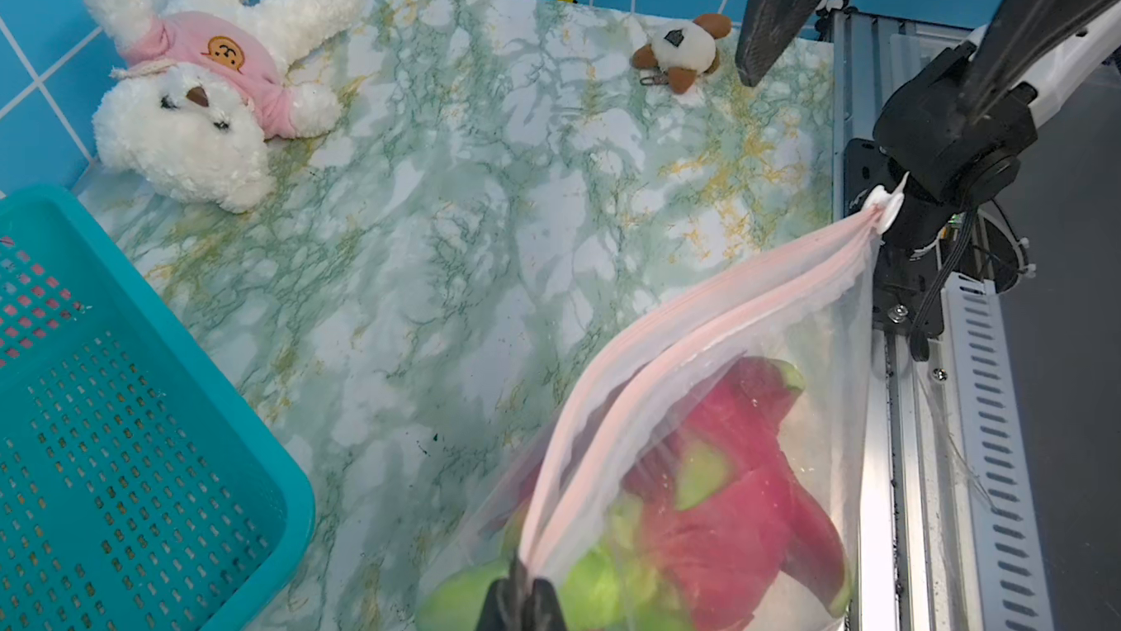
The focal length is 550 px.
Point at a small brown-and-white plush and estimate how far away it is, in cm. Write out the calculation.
Position in the image: (684, 54)
Edge pixels: (660, 79), (714, 13)
Apparent size = √((714 − 660)² + (79 − 13)²) = 85 px
Real size ≈ 9.1 cm
Distance from the camera = focal length × real size ÷ apparent size = 550 × 9.1 ÷ 85 = 58.9 cm
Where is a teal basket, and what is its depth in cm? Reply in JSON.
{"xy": [7, 512], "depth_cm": 39.1}
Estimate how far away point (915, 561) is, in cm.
35.9
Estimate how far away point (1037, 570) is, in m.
0.353
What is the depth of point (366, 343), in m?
0.453
